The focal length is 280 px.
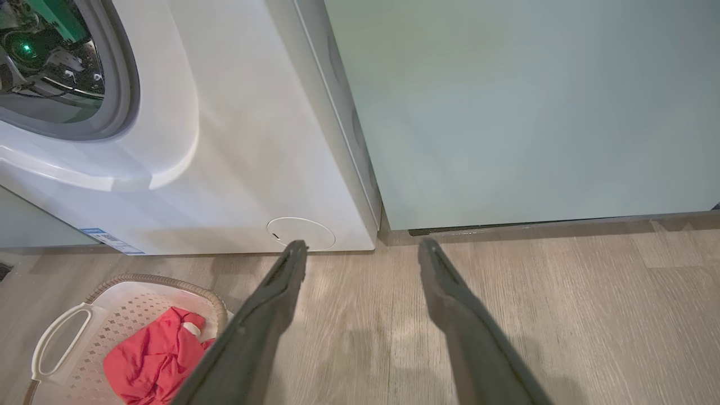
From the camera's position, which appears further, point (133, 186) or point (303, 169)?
point (133, 186)

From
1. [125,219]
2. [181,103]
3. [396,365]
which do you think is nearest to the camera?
[181,103]

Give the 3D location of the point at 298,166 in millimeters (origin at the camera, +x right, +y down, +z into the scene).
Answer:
(-69, -41, 312)

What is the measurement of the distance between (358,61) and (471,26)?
8.4cm

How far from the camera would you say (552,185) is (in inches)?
12.06

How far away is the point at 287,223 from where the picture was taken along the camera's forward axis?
42.1 cm

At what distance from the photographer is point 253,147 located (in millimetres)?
294

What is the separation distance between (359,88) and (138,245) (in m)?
0.612

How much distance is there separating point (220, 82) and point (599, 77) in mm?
308

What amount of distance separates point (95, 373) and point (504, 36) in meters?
0.682

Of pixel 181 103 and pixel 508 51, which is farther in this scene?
pixel 181 103

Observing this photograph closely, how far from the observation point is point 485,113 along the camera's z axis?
0.788ft

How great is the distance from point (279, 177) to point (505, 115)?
248 mm

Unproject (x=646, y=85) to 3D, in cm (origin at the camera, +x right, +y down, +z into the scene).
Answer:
(22.9, -9.4, 20.6)

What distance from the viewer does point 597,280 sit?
1.271 feet

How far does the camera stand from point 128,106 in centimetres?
28.9

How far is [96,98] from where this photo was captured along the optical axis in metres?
0.301

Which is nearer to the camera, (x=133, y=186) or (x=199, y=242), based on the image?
(x=133, y=186)

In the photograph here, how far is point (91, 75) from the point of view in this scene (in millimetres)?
284

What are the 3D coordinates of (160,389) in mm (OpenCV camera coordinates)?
(-307, 288, 408)

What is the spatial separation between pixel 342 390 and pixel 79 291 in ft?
2.389

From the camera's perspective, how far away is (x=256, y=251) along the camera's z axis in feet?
1.739

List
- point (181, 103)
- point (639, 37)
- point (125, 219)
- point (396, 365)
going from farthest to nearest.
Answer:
point (125, 219)
point (396, 365)
point (181, 103)
point (639, 37)
